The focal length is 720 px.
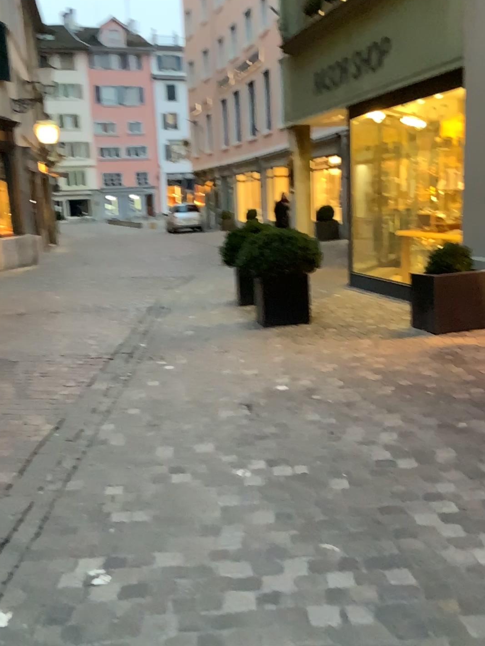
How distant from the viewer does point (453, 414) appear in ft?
13.3

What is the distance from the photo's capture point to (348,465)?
3.40 m

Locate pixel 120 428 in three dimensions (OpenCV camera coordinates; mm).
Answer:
(-715, 616, 4184)

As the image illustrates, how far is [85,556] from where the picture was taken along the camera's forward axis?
2636 mm

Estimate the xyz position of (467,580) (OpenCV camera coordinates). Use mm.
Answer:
(731, 841, 2340)

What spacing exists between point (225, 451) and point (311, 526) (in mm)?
984

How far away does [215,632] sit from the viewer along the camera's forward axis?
213 cm

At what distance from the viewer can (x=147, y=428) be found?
4.16 m

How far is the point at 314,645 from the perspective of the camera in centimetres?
203

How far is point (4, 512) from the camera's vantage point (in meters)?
3.07

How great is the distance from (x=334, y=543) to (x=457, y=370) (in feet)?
8.60

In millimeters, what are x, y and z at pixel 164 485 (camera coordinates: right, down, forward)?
(-358, 750, 3282)

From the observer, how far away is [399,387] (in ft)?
15.3

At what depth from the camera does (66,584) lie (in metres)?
2.45
